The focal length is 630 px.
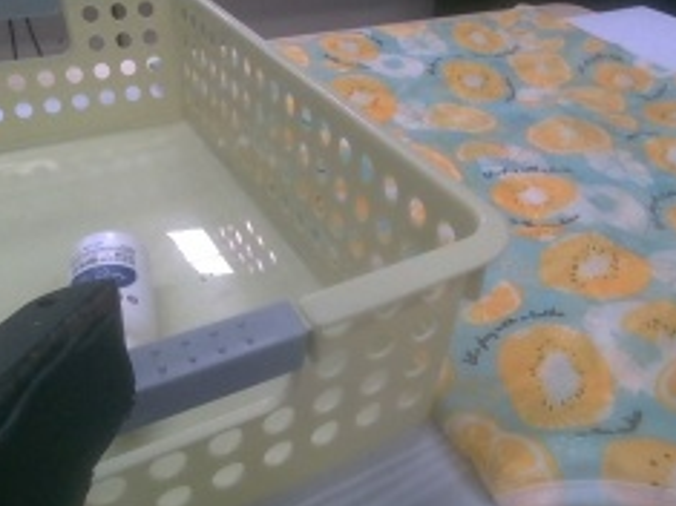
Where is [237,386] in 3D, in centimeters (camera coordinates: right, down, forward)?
(-2.1, 2.8, 13.0)

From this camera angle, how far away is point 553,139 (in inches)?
15.35

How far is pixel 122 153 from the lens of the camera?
0.351 meters

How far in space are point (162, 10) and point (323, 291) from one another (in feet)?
0.908

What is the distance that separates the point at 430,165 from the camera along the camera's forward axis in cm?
19.3

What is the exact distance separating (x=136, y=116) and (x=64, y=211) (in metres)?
0.091

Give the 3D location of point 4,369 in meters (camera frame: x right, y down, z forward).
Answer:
(-0.035, 0.012, 0.066)

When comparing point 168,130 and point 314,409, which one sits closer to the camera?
point 314,409

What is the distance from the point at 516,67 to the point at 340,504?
15.16 inches

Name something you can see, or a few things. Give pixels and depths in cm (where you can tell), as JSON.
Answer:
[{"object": "pale yellow basket", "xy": [389, 257]}, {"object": "small white bottle", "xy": [113, 271]}, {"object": "bag", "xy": [657, 194], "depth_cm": 34.1}]

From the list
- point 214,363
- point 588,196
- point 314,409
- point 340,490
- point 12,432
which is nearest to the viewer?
point 12,432

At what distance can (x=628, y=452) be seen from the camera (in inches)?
7.69

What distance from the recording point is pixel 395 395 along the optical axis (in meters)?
0.188

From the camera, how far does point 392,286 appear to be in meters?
0.145

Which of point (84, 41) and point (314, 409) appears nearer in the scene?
point (314, 409)

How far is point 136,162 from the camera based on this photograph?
345mm

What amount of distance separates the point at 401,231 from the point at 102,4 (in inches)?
9.42

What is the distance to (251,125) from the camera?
0.300 m
